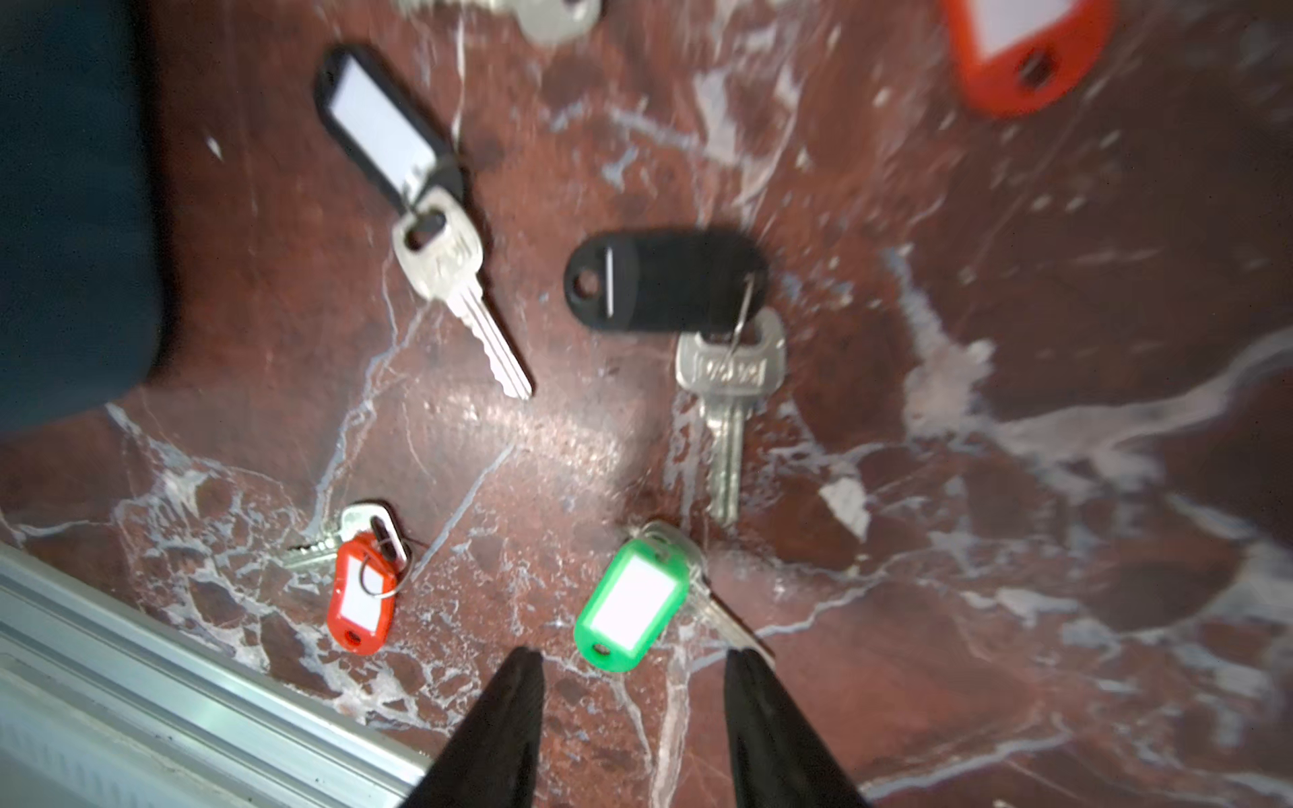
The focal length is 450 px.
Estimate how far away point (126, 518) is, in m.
0.18
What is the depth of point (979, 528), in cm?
10.9
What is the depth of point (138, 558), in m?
0.18
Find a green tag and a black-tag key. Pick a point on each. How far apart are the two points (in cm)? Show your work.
Green tag: at (640, 596), depth ~ 11.8 cm
Black-tag key: at (671, 279), depth ~ 10.6 cm
Offset in the image plane ~ 7.4 cm
Depth offset = 11.8 - 10.6 = 1.2 cm
Total distance = sqrt(offset in the image plane**2 + depth offset**2) = sqrt(7.4**2 + 1.2**2) = 7.5 cm
